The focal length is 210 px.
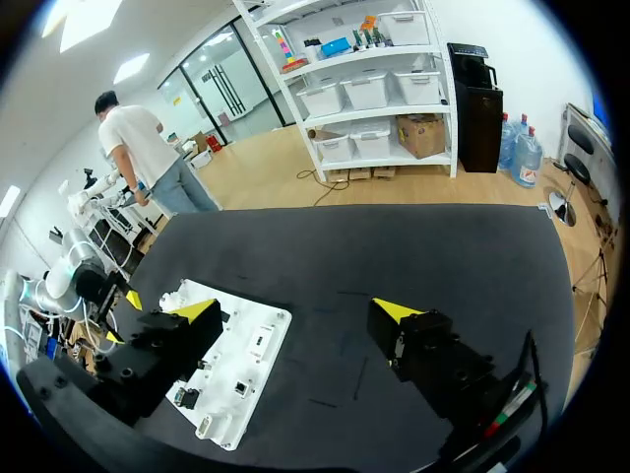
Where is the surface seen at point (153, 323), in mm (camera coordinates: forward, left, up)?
(66, 66, -40)

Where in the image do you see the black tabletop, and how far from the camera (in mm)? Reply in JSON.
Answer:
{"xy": [394, 256], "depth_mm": 289}

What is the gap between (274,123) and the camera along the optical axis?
2951 mm

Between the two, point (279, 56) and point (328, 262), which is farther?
point (279, 56)

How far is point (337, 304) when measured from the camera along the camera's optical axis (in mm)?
278

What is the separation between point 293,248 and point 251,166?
2.330m

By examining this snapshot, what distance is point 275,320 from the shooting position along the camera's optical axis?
289mm

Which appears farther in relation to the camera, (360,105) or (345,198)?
(345,198)

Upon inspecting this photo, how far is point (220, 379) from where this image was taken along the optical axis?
9.54 inches

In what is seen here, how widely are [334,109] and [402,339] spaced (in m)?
1.425

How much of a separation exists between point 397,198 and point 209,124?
3.395m

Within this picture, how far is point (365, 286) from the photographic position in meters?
0.278

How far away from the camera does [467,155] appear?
1.077 m

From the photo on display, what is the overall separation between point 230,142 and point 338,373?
4042 mm

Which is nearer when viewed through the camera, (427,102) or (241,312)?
(241,312)

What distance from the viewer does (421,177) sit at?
4.269ft

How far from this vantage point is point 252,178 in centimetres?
220.5

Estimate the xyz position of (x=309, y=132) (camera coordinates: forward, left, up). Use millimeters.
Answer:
(1404, -41, 717)
